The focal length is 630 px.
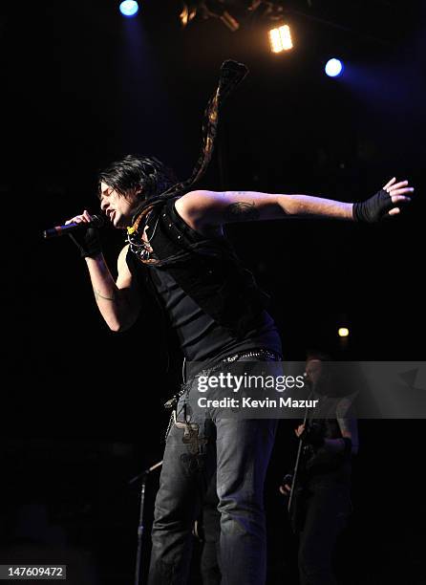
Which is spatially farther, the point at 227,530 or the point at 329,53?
the point at 329,53

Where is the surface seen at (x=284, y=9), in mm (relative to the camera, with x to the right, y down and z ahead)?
(586, -2331, 5227)

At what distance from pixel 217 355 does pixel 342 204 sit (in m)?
0.65

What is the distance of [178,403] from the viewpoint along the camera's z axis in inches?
87.6

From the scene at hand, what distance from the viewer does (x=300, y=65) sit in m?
5.98

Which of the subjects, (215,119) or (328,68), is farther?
(328,68)

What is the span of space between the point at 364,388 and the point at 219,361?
16.3 feet

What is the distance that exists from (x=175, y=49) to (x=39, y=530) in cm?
434

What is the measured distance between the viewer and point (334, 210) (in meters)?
1.93

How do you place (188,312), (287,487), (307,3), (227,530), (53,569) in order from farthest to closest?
(307,3), (287,487), (53,569), (188,312), (227,530)

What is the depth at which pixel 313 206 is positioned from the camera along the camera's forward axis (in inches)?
77.1

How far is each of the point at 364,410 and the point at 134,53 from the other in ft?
14.3

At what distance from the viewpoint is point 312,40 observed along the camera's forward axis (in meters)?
5.73

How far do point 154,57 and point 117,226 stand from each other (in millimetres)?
3786

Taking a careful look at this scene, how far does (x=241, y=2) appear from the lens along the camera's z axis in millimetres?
5078

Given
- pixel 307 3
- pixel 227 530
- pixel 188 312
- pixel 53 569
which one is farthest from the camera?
pixel 307 3

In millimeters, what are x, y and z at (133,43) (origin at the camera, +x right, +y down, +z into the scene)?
(-702, -2189, 5586)

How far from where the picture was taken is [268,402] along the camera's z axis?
204cm

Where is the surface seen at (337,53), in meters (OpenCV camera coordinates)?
(1.16, -2.22, 5.89)

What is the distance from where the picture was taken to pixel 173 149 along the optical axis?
6277mm

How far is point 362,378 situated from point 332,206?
207 inches

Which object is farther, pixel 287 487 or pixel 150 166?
pixel 287 487

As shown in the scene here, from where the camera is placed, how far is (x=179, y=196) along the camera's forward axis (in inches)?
90.8
